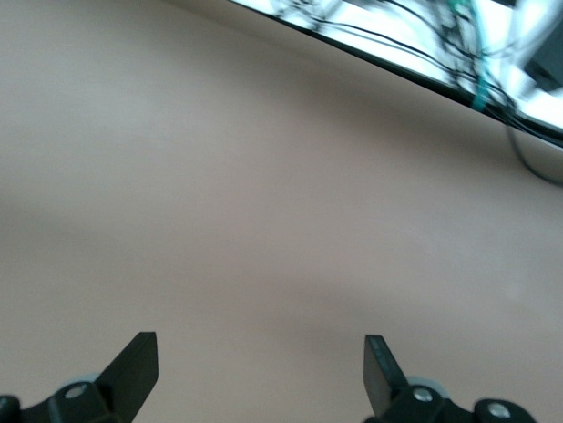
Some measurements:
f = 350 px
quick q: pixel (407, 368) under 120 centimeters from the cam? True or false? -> true
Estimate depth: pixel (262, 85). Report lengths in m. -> 0.578 meters
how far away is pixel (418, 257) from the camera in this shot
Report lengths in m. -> 0.613 meters
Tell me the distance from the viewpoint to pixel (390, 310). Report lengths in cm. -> 61.3 centimeters
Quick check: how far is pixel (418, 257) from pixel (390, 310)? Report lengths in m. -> 0.105 meters
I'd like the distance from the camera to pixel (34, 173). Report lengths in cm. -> 55.7 centimeters
